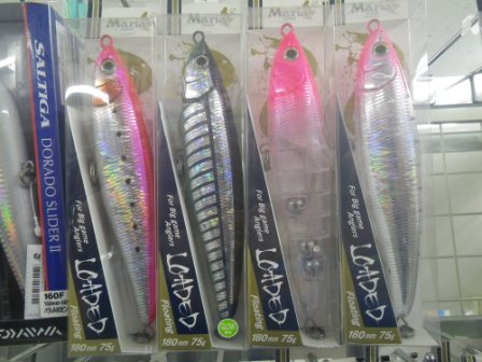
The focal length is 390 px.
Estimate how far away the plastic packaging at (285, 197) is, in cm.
24.8
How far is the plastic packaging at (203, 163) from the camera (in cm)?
25.2
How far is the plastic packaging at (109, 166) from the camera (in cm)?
25.1
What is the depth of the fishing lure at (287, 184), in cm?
24.8
